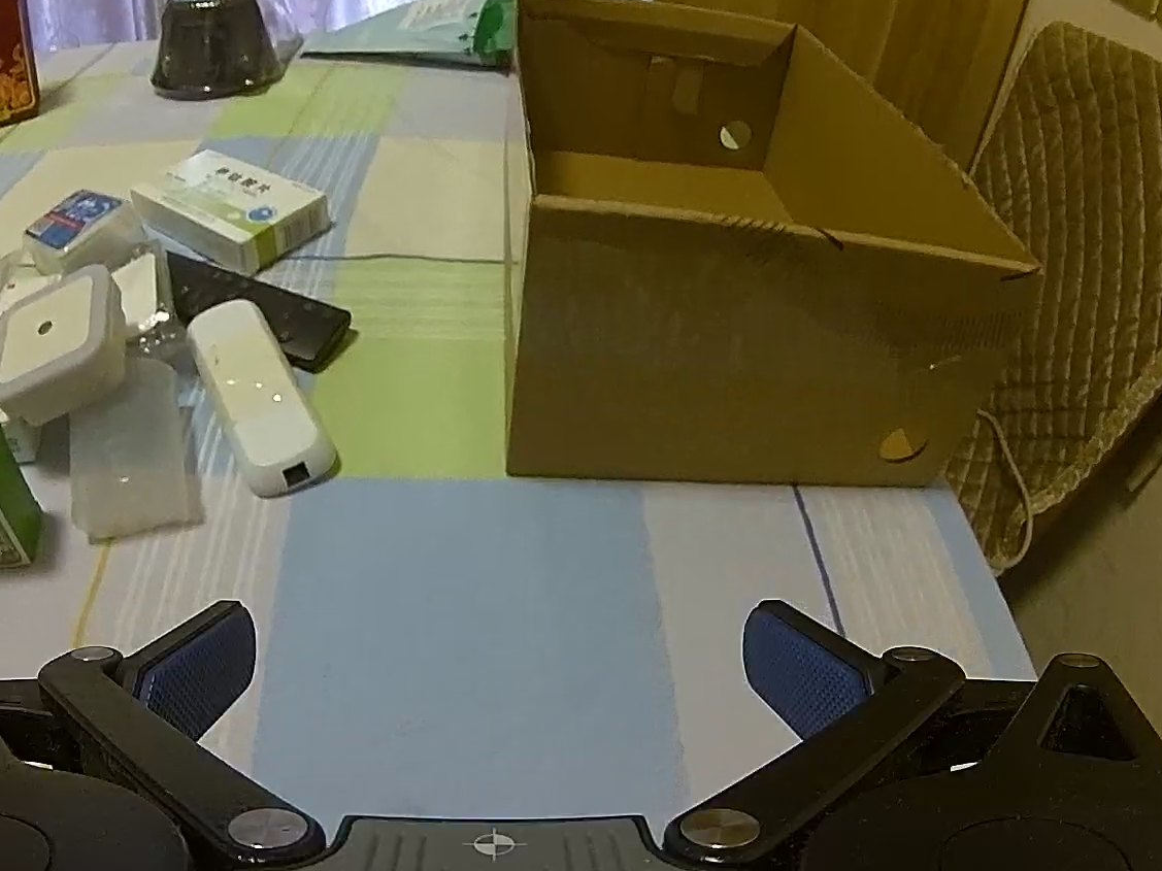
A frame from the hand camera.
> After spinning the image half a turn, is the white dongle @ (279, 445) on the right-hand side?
Yes.
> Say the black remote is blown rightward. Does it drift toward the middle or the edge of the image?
The middle.
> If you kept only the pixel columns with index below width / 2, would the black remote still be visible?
Yes.
